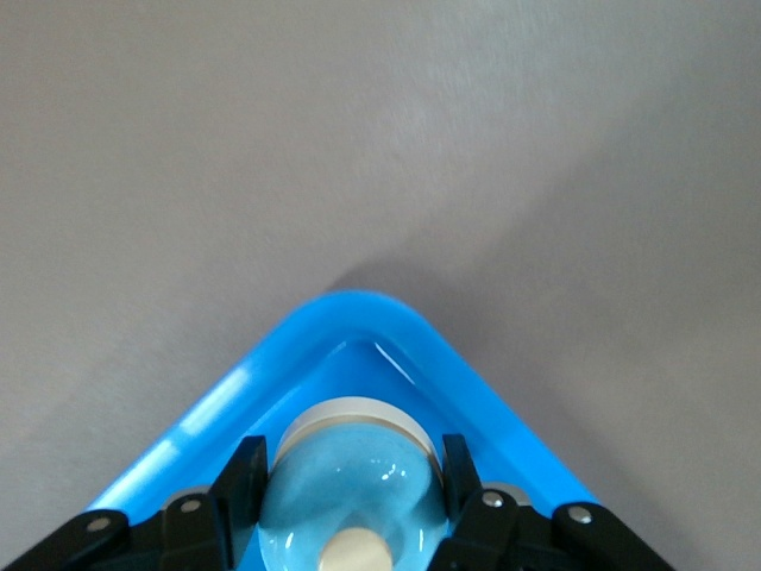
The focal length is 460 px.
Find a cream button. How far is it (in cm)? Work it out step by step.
Location: (354, 547)
Opposite edges: (324, 548), (389, 548)
Span in pixels = 389 - 324 = 65 px
Physical span ≈ 1.7 cm
Depth = focal length · physical span / span in pixels = 460 · 1.7 / 65 = 12.0 cm
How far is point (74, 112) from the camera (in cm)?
19.4
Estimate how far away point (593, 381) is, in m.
0.204
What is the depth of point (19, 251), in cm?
20.2
